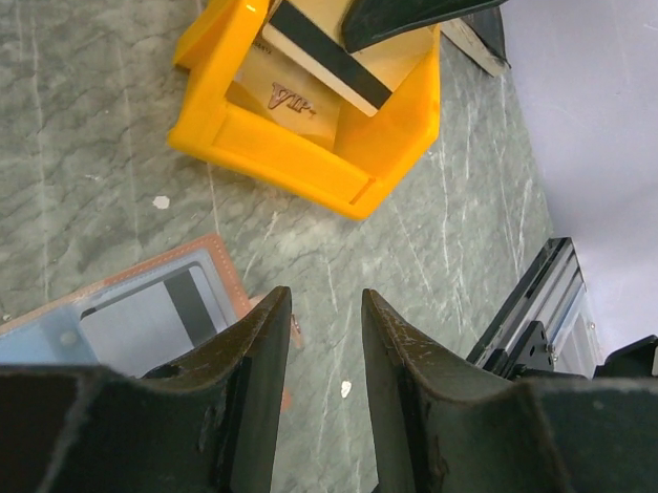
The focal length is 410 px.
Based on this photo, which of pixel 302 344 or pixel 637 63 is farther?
pixel 637 63

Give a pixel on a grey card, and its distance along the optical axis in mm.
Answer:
(152, 326), 174 mm

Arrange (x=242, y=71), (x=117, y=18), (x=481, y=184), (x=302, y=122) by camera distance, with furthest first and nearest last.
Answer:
(x=481, y=184), (x=302, y=122), (x=242, y=71), (x=117, y=18)

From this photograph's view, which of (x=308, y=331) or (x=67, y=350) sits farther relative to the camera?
(x=308, y=331)

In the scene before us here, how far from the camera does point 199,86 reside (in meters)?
0.159

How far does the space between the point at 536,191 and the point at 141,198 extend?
1.616ft

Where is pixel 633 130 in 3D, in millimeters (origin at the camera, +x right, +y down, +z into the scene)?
(368, -140, 491)

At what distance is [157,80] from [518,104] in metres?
0.462

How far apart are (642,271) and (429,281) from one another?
411 millimetres

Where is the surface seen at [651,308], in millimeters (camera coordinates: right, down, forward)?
(455, 88, 573)

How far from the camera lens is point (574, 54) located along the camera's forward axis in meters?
0.492

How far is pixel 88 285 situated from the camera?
0.555 ft

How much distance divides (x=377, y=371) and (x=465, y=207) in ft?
1.047

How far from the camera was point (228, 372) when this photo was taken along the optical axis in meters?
0.075

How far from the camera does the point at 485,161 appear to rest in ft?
1.421

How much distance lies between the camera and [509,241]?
0.455 m

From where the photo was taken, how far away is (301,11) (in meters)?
0.182

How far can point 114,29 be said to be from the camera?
18.8 centimetres
